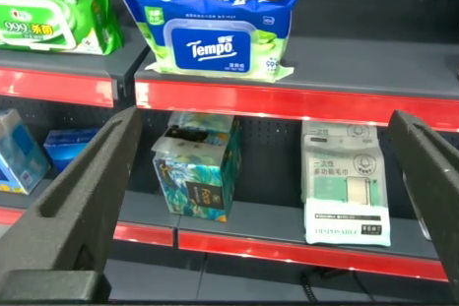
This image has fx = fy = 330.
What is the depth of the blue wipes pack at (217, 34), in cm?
40.2
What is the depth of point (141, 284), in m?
0.947
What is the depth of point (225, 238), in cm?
67.4
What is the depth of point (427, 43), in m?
0.504
